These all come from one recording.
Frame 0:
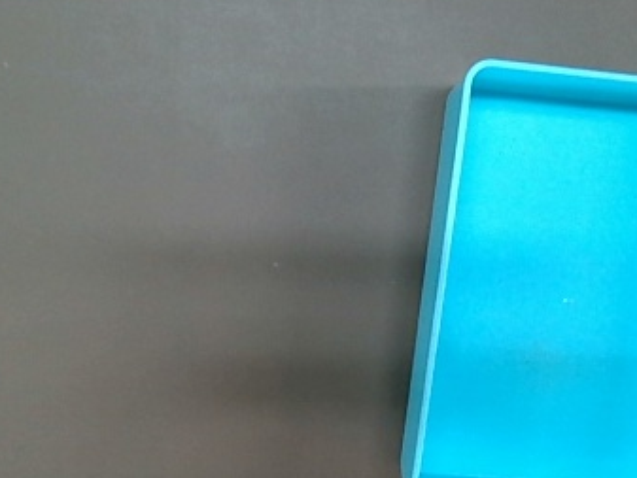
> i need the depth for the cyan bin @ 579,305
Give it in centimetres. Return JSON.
{"value_cm": 55.3}
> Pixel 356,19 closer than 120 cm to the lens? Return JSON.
{"value": true}
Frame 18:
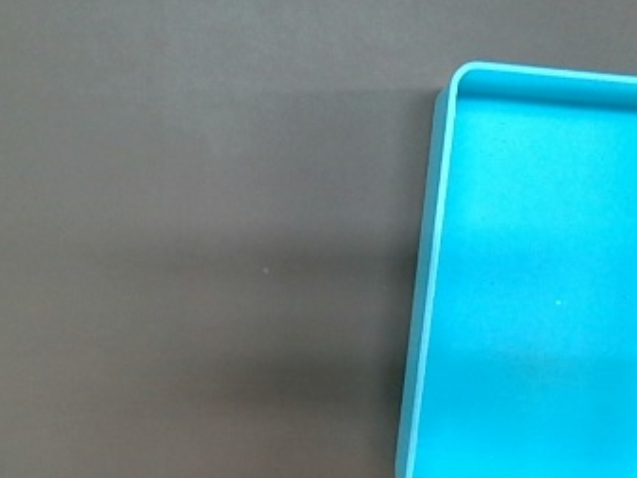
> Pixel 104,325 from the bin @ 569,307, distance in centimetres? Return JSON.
{"value_cm": 35.0}
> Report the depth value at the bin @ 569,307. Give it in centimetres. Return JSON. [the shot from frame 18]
{"value_cm": 54.7}
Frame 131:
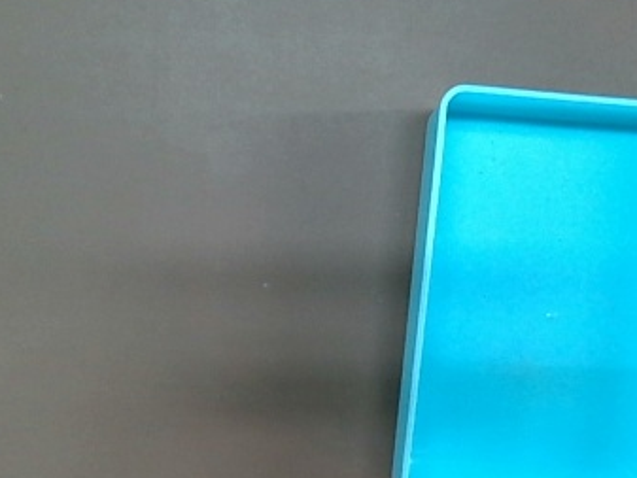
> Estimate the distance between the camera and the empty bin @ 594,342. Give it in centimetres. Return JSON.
{"value_cm": 56.7}
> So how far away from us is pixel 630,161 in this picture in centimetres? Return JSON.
{"value_cm": 55.0}
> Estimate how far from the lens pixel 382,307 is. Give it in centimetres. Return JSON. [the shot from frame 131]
{"value_cm": 56.2}
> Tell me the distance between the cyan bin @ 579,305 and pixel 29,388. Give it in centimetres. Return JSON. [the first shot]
{"value_cm": 42.8}
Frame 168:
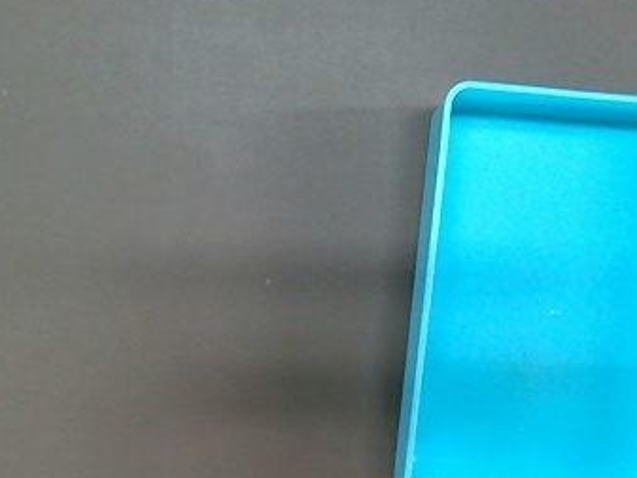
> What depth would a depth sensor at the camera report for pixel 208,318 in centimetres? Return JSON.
{"value_cm": 56.2}
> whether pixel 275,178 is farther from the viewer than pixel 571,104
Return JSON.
{"value": true}
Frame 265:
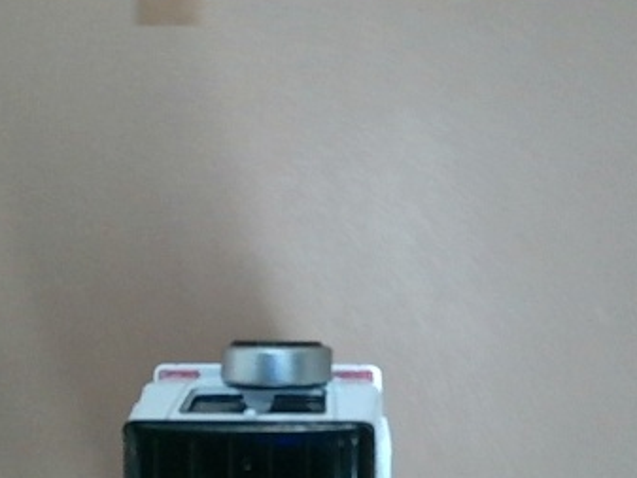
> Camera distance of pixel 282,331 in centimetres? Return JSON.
{"value_cm": 27.4}
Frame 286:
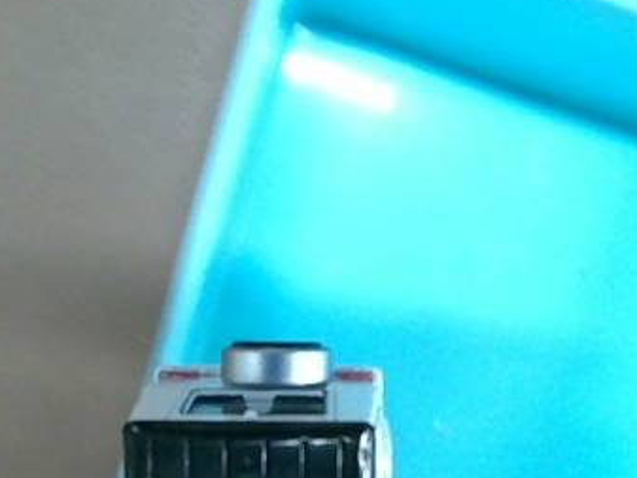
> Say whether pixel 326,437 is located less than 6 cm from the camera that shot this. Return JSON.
{"value": false}
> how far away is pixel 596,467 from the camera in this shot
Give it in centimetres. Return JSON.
{"value_cm": 32.0}
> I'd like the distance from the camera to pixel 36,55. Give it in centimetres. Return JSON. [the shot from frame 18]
{"value_cm": 51.6}
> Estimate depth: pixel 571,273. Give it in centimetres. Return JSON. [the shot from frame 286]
{"value_cm": 31.2}
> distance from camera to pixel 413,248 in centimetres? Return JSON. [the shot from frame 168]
{"value_cm": 55.7}
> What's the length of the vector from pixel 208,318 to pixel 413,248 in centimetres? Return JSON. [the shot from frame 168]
{"value_cm": 16.5}
